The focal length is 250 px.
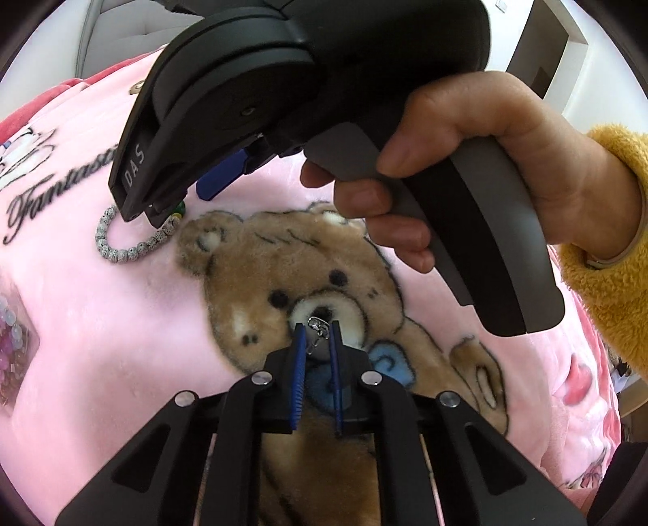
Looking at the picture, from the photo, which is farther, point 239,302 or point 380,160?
point 239,302

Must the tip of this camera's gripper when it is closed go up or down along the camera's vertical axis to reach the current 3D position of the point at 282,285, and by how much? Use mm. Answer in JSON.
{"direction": "up", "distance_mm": 28}

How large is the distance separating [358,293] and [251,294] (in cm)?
6.0

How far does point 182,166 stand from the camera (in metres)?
0.06

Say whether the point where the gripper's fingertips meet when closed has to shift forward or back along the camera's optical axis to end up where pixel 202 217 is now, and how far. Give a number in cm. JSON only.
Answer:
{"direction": "forward", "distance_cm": 1.9}

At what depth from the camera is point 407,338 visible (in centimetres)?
13.2

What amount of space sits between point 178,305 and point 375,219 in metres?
0.10

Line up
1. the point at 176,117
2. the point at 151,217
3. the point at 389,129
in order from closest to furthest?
the point at 176,117 → the point at 389,129 → the point at 151,217

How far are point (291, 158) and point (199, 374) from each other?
0.19 m

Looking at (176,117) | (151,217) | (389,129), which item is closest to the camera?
(176,117)

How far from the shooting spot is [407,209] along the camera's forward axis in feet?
0.26

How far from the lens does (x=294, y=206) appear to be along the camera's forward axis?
178 mm

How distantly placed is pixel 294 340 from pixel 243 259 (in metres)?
0.06

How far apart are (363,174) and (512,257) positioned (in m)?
0.06

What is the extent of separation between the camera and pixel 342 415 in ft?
0.22

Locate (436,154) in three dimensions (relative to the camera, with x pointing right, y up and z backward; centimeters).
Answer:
(3.1, 3.2, -5.7)

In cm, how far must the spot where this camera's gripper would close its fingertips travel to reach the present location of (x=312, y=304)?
1.8

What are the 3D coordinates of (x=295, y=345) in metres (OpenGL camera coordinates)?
(-0.010, -0.031, -0.101)

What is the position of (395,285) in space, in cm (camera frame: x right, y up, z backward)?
(4.8, -0.9, -15.5)

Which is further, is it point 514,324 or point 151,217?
point 151,217

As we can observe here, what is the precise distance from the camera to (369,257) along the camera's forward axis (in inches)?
6.45

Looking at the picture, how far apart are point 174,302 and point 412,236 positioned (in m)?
0.11

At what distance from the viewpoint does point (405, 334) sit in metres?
0.13

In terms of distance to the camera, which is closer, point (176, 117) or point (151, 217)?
point (176, 117)

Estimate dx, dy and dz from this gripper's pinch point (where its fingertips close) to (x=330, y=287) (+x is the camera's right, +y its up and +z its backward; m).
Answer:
(0.006, 0.026, -0.010)

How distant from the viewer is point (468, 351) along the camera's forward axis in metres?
0.14

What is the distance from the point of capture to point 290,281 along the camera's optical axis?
137mm
